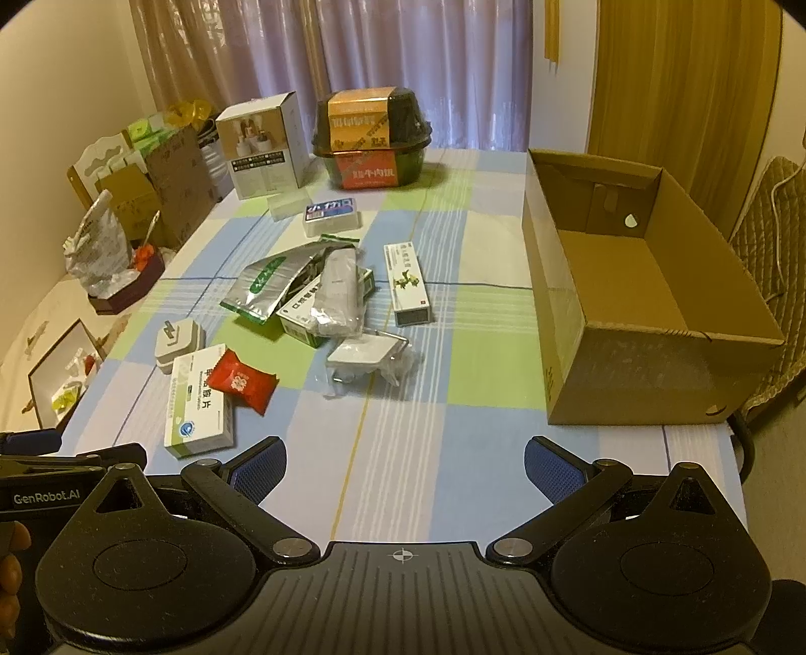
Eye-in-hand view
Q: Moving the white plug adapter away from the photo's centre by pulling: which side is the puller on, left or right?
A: left
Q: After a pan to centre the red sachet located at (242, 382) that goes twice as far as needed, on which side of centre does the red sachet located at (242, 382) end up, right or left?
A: right
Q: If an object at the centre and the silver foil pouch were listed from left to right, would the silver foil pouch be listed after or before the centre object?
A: before
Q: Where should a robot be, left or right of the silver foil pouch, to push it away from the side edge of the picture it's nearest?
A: left
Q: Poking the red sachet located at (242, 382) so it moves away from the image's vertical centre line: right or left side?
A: right
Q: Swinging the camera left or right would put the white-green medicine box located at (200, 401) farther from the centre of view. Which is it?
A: right
